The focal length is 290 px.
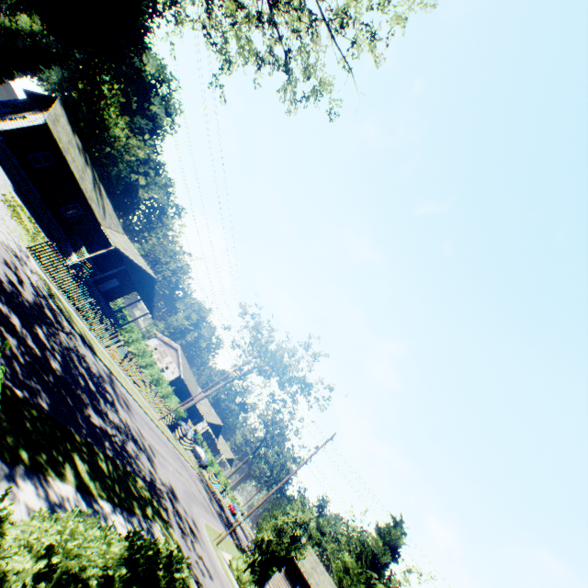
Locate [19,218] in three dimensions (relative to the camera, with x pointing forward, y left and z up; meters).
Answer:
(18.97, 17.69, 4.89)

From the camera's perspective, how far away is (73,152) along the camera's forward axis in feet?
91.9

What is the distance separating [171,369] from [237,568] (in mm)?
35317

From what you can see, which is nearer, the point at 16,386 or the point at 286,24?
the point at 16,386

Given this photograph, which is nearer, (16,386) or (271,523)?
(16,386)

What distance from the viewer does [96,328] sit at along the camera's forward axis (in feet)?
68.8

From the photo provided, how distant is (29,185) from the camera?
26.4 metres

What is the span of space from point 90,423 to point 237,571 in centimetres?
1847

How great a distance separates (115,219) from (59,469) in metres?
36.5

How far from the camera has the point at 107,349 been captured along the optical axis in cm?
2267

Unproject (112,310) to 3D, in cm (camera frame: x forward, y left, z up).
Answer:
(3656, 2257, -211)

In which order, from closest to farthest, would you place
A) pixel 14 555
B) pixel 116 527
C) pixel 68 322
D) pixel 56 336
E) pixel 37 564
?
pixel 14 555 < pixel 37 564 < pixel 116 527 < pixel 56 336 < pixel 68 322

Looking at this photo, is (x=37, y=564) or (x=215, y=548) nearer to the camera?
(x=37, y=564)

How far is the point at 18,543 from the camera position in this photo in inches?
136

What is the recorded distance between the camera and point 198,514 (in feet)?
70.7

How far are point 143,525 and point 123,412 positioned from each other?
8.20 m

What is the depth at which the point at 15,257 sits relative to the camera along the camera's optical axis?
42.0 feet

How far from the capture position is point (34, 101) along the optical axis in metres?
29.3

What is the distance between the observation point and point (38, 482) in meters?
5.62

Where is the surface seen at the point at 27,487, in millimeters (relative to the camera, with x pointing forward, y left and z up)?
(5250, 4766, -3454)

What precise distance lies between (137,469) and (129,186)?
7437 cm

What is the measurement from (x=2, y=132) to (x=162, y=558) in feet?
106

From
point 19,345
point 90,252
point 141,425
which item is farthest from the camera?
point 90,252
